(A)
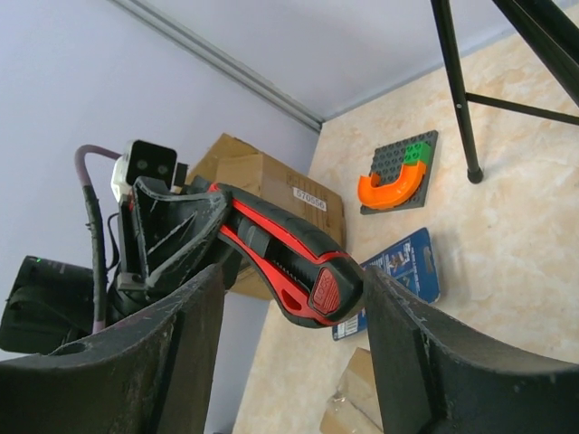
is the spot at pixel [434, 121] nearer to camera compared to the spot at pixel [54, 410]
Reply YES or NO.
NO.
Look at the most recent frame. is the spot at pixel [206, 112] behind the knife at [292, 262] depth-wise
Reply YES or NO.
YES.
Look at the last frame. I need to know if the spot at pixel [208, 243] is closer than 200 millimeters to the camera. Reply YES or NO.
NO.
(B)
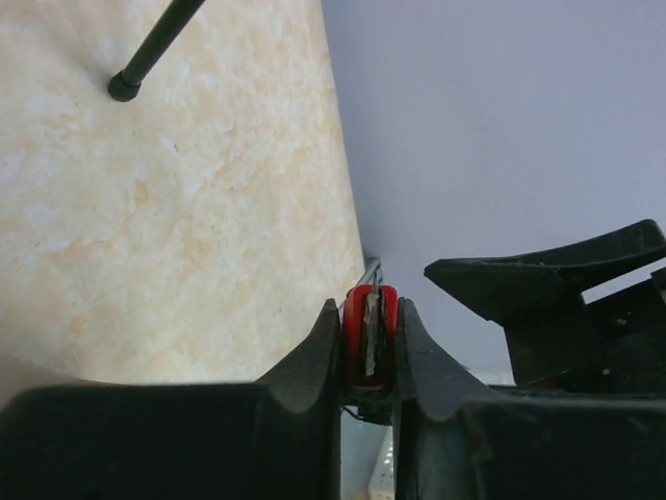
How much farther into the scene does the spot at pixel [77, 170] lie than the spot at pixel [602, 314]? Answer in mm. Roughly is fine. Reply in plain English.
Around 108 millimeters deeper.
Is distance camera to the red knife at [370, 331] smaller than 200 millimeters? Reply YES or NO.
YES.
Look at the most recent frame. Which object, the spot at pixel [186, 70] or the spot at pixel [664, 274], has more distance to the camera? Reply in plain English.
The spot at pixel [186, 70], it's more distant.
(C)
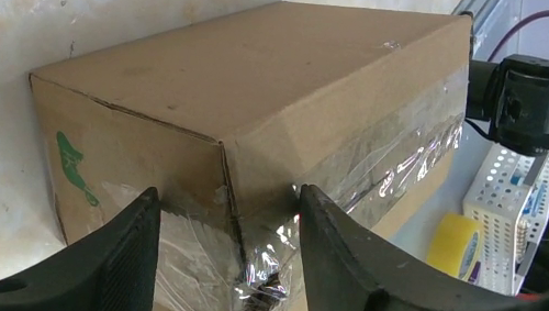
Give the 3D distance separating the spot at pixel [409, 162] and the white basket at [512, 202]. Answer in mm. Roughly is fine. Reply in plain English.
I'd say 604 millimeters.
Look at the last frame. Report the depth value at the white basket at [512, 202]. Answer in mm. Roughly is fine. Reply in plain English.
I'd say 747 millimeters.
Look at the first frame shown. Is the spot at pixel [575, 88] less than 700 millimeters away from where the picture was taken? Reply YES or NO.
YES.
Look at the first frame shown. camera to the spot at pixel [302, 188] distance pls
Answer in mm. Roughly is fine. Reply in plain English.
It's roughly 665 millimeters from the lens.
